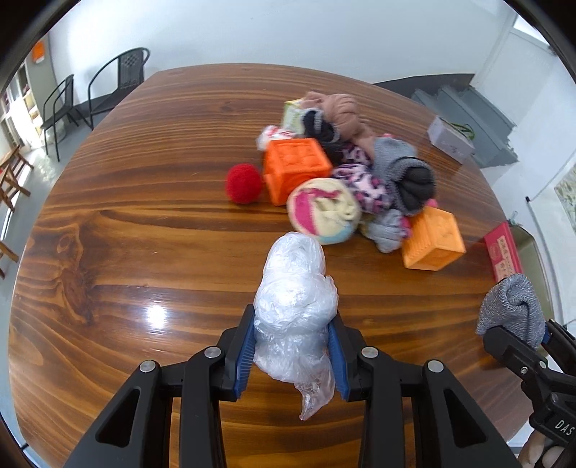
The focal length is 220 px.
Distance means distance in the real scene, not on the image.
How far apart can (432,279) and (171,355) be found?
0.942 ft

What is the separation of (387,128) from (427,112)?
368 mm

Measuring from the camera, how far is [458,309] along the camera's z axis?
8.49 inches

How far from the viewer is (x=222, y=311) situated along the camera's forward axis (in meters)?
0.180

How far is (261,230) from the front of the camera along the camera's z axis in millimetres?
222

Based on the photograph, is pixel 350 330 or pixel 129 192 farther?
pixel 129 192

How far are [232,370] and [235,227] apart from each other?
16.7 centimetres

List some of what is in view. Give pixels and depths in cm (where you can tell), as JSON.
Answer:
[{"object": "crumpled clear plastic bag", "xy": [293, 299]}, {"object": "wooden table", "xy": [144, 252], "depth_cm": 19.0}, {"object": "orange cube", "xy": [295, 167], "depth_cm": 20.2}, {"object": "red pompom ball", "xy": [244, 184], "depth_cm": 20.6}]

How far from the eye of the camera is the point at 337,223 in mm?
196

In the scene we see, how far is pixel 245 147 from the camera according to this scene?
279 millimetres

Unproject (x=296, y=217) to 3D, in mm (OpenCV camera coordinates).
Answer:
(4, -33, 202)

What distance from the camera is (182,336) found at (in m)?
0.163

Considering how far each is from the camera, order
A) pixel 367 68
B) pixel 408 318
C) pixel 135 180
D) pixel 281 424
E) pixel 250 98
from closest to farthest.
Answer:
pixel 281 424 → pixel 408 318 → pixel 135 180 → pixel 250 98 → pixel 367 68

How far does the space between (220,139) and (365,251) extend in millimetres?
251

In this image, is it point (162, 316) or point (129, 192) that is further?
point (129, 192)

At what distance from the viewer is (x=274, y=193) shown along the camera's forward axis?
223 mm

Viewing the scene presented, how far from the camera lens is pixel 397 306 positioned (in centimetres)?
20.7

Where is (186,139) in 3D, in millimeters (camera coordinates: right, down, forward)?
(-158, -171, 274)
